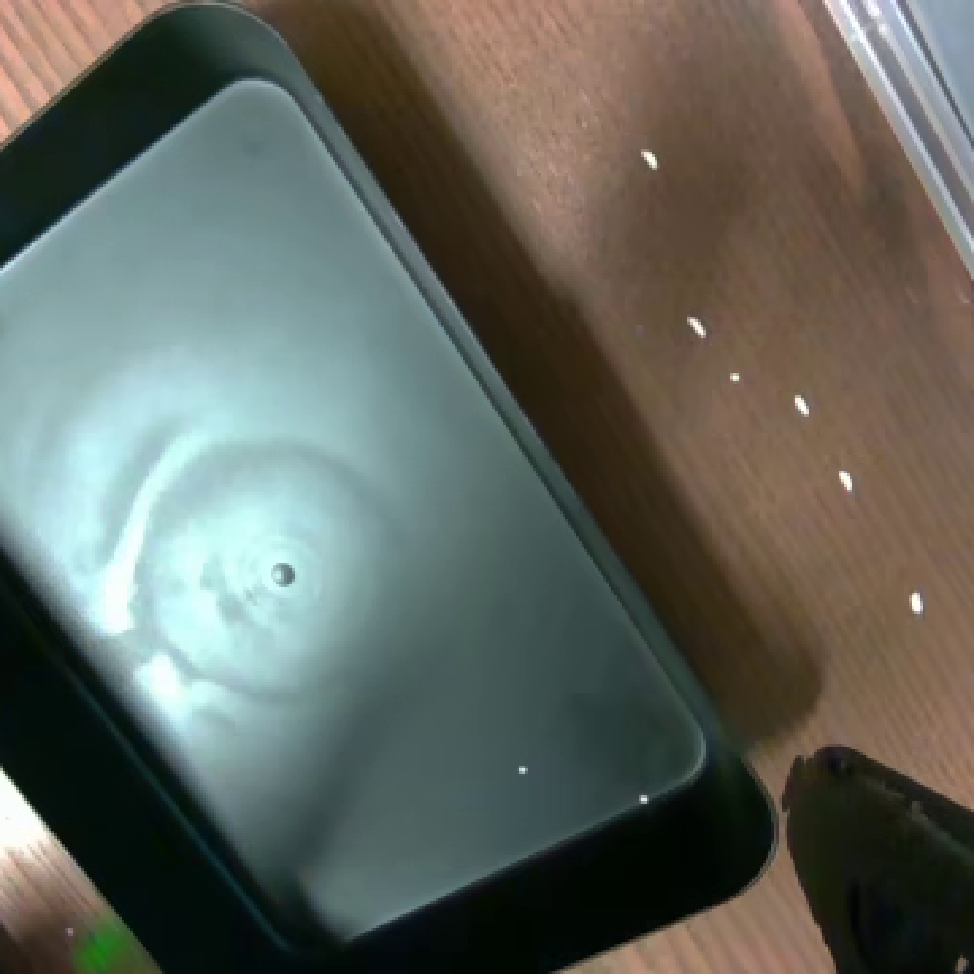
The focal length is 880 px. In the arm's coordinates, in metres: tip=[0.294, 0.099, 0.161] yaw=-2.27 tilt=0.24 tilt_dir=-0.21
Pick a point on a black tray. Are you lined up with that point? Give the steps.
Black tray: pixel (144, 442)
Spot straight below the gripper: (434, 465)
Offset right in the image ≈ -0.089 m
Offset up in the image ≈ 0.003 m
Image right, in the arm's axes = (cos(yaw), sin(yaw)) = (cos(-2.27), sin(-2.27)) = (-0.644, -0.765)
Image up, in the arm's axes = (-sin(yaw), cos(yaw)) = (0.765, -0.644)
Move = offset right * image right + offset up * image up = -0.089 * (-0.644, -0.765) + 0.003 * (0.765, -0.644) = (0.060, 0.066) m
Goal = tip + move = (0.294, 0.099) + (0.060, 0.066) = (0.354, 0.165) m
Distance to move = sqrt(0.060^2 + 0.066^2) = 0.089 m
Lined up (within 0.02 m)? 0.089 >= 0.02, so no
